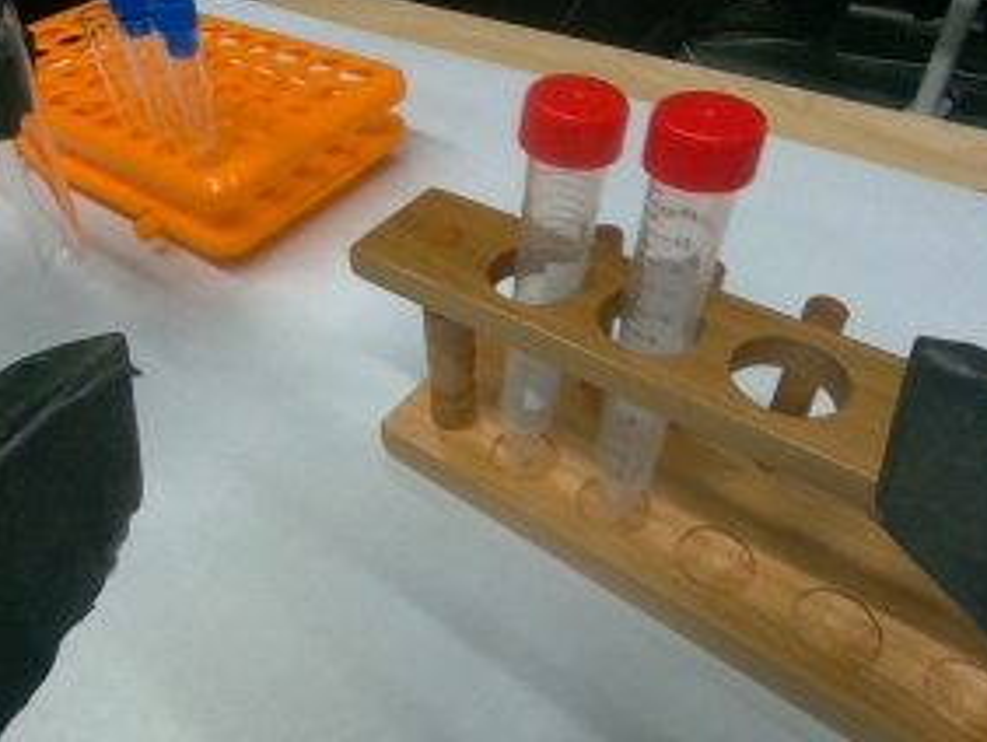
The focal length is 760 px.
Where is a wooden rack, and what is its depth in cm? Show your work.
Location: (754, 554)
Edge pixels: (644, 610), (833, 303)
Apparent size = sqrt((833 - 644)**2 + (610 - 303)**2) = 361 px
Physical size ~ 9.2 cm
Distance = focal length * physical size / apparent size = 760 * 9.2 / 361 = 19.4 cm
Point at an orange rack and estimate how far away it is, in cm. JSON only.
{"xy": [309, 96], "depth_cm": 35.1}
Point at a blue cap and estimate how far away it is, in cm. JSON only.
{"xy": [169, 5], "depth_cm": 26.6}
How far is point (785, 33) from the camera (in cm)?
189.9
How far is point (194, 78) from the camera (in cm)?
28.5
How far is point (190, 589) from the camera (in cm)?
22.2
